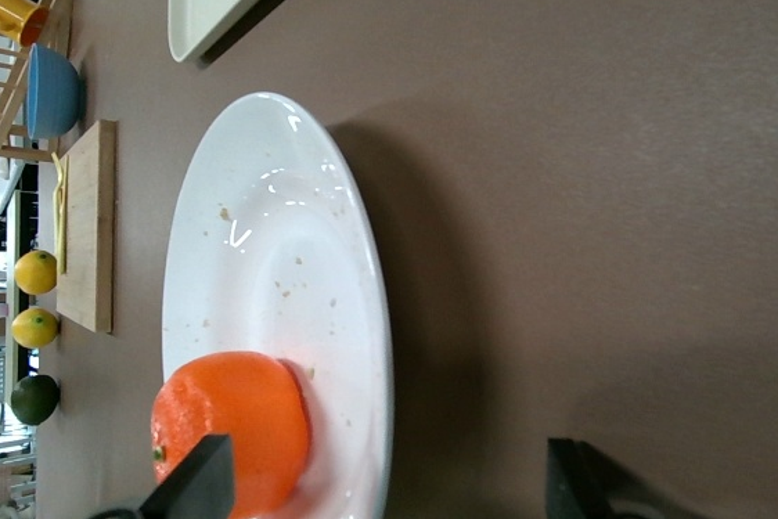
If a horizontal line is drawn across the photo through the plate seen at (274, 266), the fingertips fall below it.
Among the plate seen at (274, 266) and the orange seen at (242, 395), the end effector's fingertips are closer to the orange.
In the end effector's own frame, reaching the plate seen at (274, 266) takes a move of 6.8 cm to the left, 4.1 cm up and 11.7 cm forward.
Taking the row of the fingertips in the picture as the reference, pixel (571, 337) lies above it.
